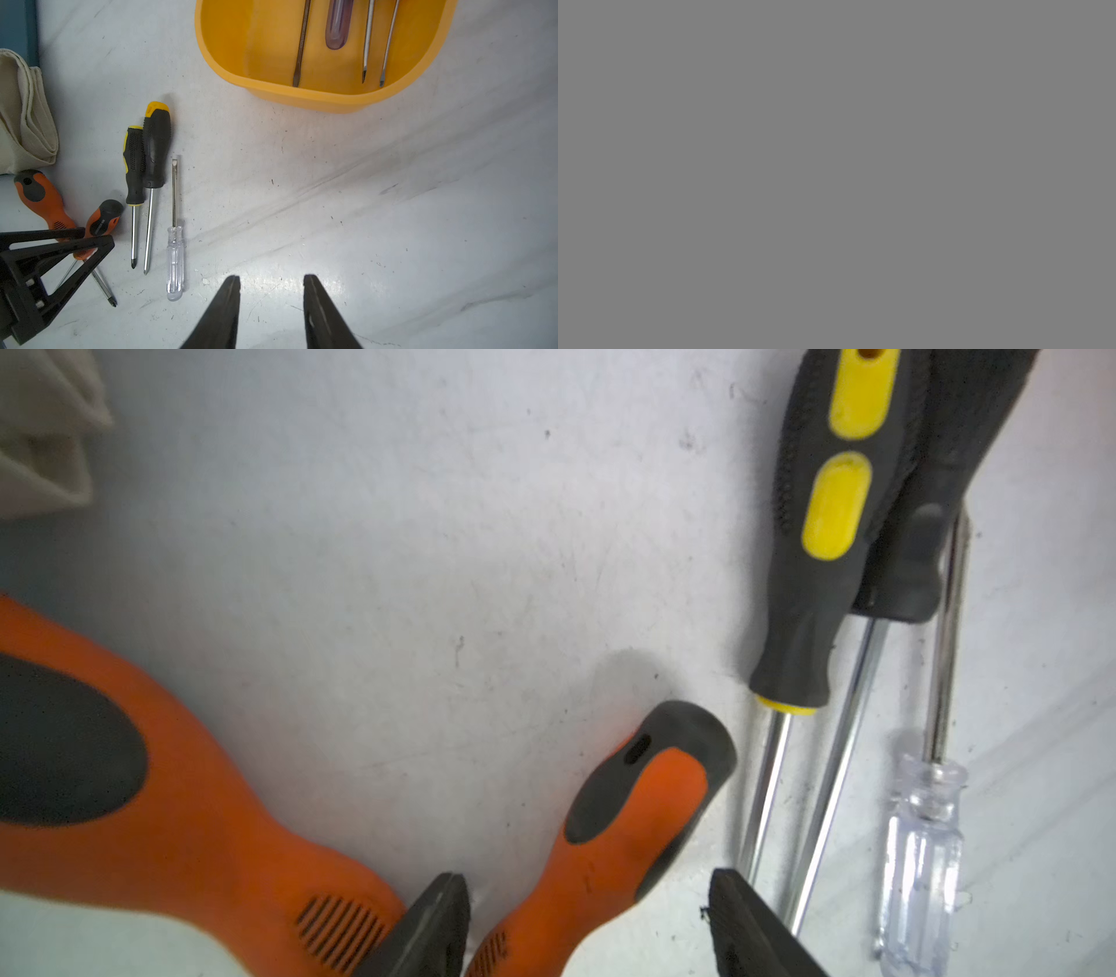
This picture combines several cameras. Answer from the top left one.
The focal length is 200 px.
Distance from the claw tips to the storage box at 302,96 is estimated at 10.6 cm.
